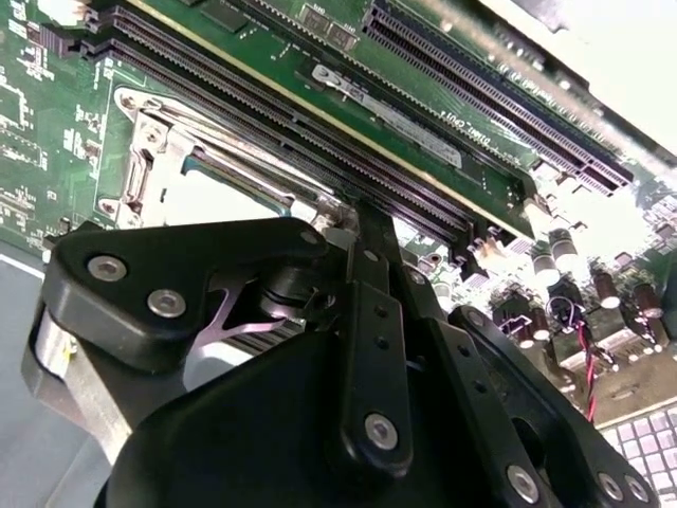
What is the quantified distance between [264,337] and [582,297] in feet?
0.482

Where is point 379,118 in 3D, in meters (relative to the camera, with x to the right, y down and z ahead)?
(0.011, -0.035, 0.112)

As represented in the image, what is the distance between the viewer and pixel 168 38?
0.409 ft

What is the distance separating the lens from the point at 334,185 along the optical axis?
15.1 centimetres

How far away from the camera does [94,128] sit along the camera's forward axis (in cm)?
15.6

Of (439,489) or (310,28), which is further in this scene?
(310,28)

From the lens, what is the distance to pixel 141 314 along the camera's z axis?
2.72 inches

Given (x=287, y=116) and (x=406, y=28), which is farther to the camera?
(x=287, y=116)

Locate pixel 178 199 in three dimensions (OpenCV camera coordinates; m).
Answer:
(-0.062, -0.020, 0.163)

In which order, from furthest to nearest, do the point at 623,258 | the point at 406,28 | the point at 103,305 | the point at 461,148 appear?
the point at 623,258 → the point at 461,148 → the point at 406,28 → the point at 103,305

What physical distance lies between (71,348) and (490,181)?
112 mm

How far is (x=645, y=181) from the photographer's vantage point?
13.2 centimetres

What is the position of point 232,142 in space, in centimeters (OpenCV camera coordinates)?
(-3.7, -3.8, 14.6)

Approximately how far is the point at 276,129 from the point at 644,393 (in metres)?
0.163

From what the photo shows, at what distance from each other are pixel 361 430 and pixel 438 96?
0.100 m

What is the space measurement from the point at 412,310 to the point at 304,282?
2.9cm

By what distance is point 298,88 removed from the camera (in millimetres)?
102

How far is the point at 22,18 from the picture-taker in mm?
133

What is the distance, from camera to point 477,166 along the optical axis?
125 millimetres

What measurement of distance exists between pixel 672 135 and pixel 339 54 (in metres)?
0.091

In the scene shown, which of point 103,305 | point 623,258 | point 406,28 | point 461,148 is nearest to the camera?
point 103,305

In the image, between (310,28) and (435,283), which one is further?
(435,283)

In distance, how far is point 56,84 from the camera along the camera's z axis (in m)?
0.147
